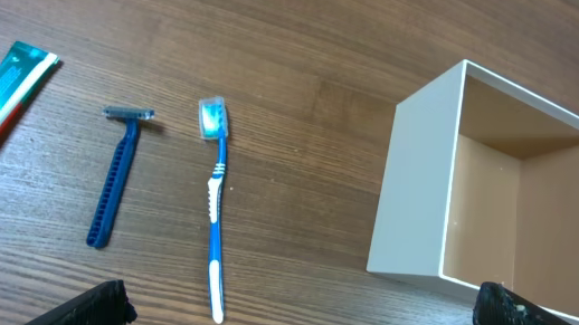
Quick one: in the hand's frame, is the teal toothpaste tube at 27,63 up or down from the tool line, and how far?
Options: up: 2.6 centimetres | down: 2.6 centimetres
up: 2.6 centimetres
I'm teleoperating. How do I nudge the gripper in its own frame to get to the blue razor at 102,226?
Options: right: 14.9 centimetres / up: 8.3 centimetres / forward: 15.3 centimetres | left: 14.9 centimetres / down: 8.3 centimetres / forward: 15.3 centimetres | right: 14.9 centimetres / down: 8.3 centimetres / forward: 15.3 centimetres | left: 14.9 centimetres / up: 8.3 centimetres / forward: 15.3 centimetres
left: 14.9 centimetres / down: 8.3 centimetres / forward: 15.3 centimetres
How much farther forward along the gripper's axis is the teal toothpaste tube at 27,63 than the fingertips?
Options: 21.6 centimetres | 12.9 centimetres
21.6 centimetres
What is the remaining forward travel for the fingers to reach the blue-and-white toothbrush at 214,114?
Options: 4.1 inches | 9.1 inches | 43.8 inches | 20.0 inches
9.1 inches
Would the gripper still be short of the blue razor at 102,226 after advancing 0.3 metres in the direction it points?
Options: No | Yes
No
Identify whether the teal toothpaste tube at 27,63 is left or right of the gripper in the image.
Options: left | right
left
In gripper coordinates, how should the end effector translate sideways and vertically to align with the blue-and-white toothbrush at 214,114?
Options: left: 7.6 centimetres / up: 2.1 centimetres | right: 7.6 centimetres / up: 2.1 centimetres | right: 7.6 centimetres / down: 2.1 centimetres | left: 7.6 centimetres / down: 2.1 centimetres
left: 7.6 centimetres / down: 2.1 centimetres
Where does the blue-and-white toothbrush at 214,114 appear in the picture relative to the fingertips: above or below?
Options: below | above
above
